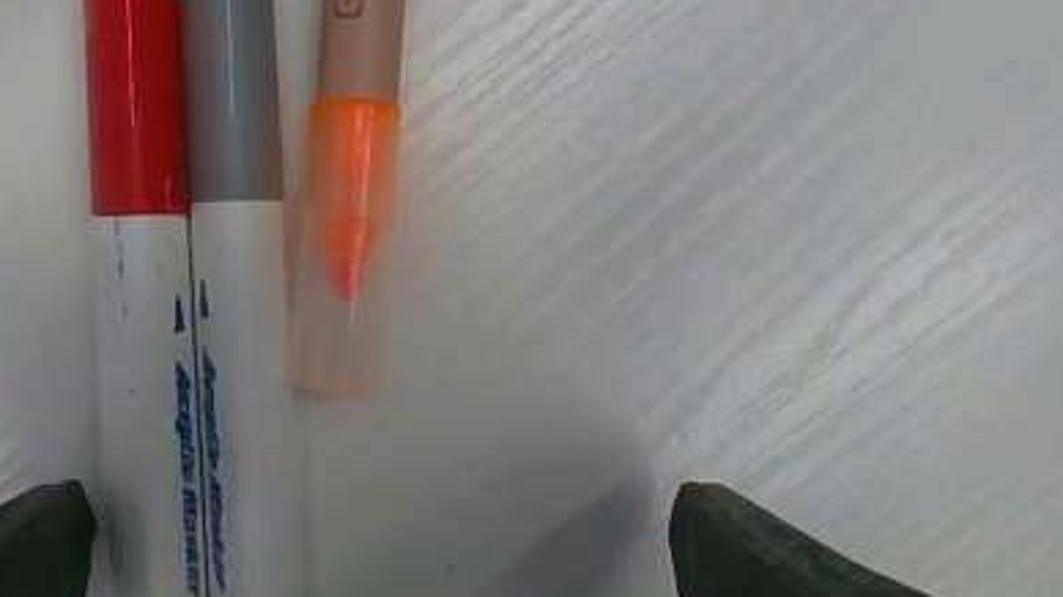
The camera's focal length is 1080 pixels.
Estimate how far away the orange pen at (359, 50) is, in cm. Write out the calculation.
Real size: about 1.0 cm
Edge pixels: (323, 48), (402, 54)
Size in the image = sqrt((402 - 323)^2 + (54 - 48)^2) = 79 px
Depth = focal length * real size / size in the image = 1080 * 1.0 / 79 = 13.7 cm
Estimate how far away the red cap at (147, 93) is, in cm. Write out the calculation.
Real size: about 1.2 cm
Edge pixels: (90, 96), (183, 92)
Size in the image = sqrt((183 - 90)^2 + (96 - 92)^2) = 93 px
Depth = focal length * real size / size in the image = 1080 * 1.2 / 93 = 13.9 cm
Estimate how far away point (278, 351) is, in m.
0.143
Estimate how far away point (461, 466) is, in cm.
15.5
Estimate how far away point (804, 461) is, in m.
0.160
